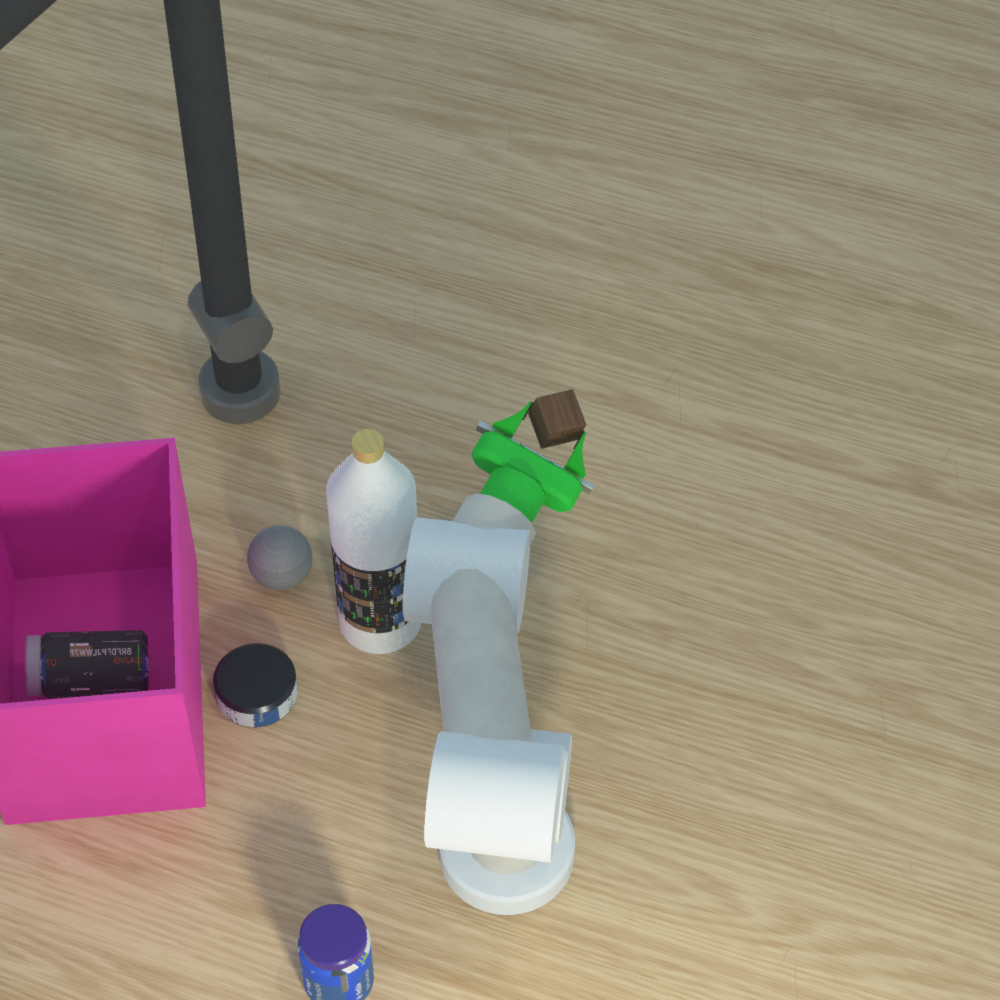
Which one's nearer, the spot at 749,266 or the cube at pixel 557,418?
The cube at pixel 557,418
what depth is the can at pixel 255,685 at
244 centimeters
Tell me how far into the scene the jar at pixel 335,954 sits, measured from the camera.
219 centimeters
How far does the camera sit from the spot at 421,378?
272 centimeters
What depth does the camera see the spot at 165,739 at?
228 centimeters
